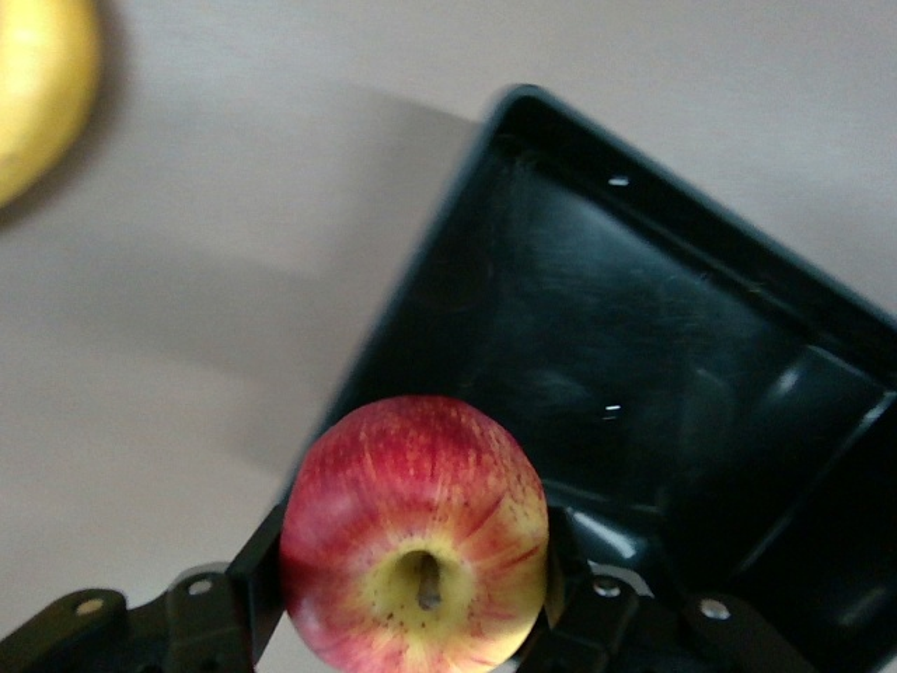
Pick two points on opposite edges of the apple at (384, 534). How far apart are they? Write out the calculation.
True size: about 6.3 cm
Edge pixels: (282, 534), (547, 534)
Size in pixels = 547 - 282 = 265 px
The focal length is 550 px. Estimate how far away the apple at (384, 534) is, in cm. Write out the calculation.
Depth = focal length * true size / size in pixels = 550 * 6.3 / 265 = 13.1 cm
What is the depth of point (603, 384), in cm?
34.2
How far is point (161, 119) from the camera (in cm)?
29.8
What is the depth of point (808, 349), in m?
0.335
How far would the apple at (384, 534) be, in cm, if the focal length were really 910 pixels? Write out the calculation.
Depth = focal length * true size / size in pixels = 910 * 6.3 / 265 = 21.6 cm
